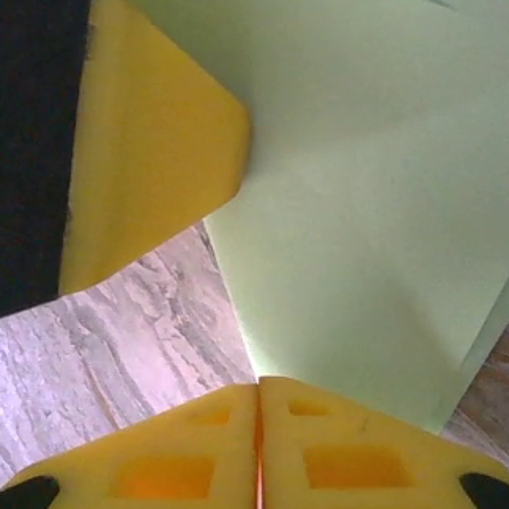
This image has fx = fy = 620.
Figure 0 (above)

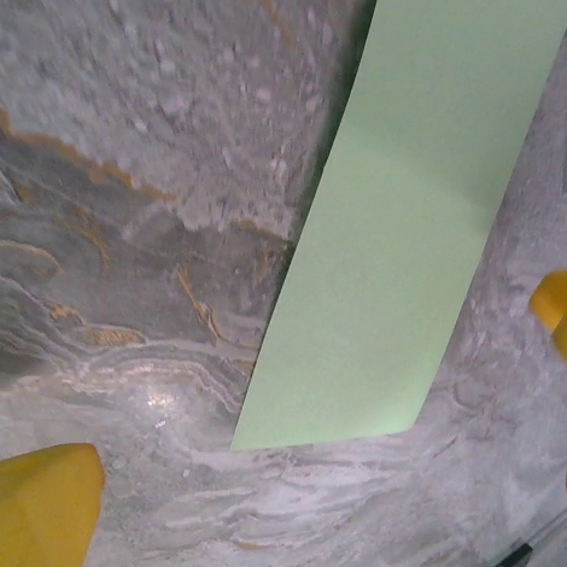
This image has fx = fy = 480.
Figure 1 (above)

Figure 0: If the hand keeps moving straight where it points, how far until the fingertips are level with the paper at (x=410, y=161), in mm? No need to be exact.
12 millimeters.
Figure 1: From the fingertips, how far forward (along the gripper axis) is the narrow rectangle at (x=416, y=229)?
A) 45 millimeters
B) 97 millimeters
B)
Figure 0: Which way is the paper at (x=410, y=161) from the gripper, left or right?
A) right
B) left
A)
